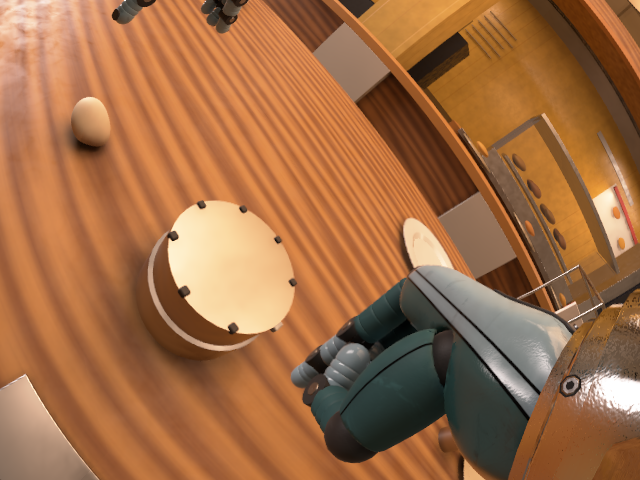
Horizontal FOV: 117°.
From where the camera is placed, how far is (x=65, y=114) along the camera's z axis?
0.29 metres

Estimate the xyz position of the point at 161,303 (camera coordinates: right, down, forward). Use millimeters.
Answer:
(-136, 55, 243)

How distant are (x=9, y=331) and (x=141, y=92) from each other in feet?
1.31

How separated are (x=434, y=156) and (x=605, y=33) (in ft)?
6.57

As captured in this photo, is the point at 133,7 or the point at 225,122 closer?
the point at 133,7

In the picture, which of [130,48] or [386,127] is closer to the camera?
[130,48]

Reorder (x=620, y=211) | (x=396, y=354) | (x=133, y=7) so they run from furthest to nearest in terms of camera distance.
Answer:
(x=620, y=211) > (x=133, y=7) > (x=396, y=354)

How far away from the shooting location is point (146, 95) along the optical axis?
0.41m

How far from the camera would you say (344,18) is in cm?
142.9

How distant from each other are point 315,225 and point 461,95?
4.51 metres

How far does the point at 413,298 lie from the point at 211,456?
0.28 meters

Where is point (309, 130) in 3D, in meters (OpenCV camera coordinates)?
(-0.026, -0.275, 0.756)

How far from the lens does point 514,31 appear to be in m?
3.22

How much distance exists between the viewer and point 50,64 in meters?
0.29

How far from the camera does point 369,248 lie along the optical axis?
2.182 feet

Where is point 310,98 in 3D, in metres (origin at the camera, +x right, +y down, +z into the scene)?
(-0.029, -0.428, 0.883)

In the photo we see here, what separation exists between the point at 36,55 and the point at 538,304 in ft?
7.09

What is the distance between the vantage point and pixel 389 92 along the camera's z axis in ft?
5.02

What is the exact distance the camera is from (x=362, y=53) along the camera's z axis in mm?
1462

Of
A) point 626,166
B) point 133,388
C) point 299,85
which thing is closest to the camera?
point 133,388

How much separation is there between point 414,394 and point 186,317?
0.21 meters

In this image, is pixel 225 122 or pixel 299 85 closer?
pixel 225 122

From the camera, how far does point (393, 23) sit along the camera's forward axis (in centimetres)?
197.3
